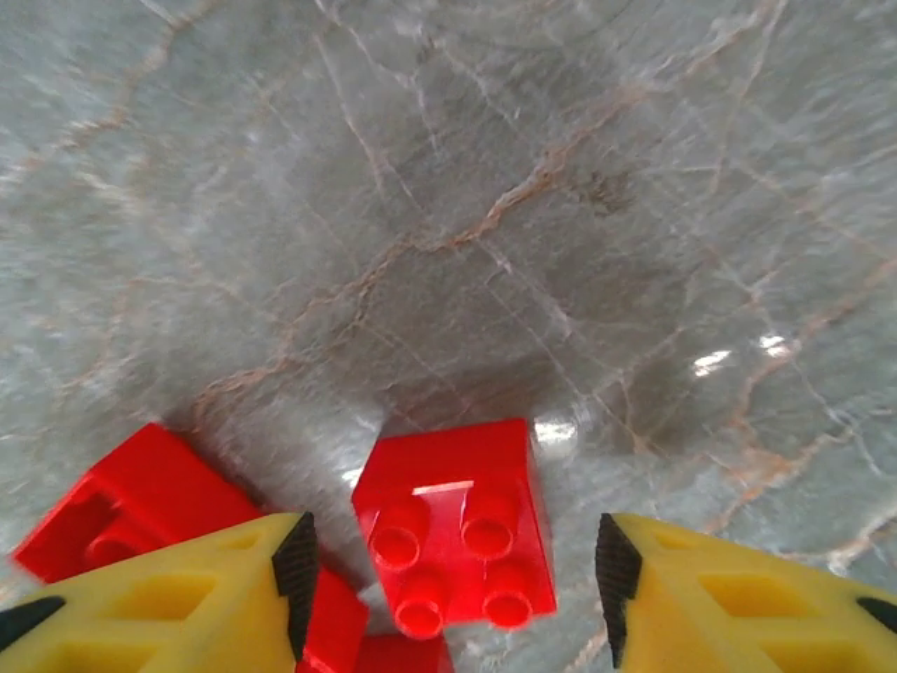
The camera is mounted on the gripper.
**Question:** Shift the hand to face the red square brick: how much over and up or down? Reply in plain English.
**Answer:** Lining up the fingers on the red square brick means moving them 0.0 centimeters to the left and 0.3 centimeters down.

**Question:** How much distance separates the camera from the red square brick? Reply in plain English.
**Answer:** The distance between the lens and the red square brick is 9.7 centimeters.

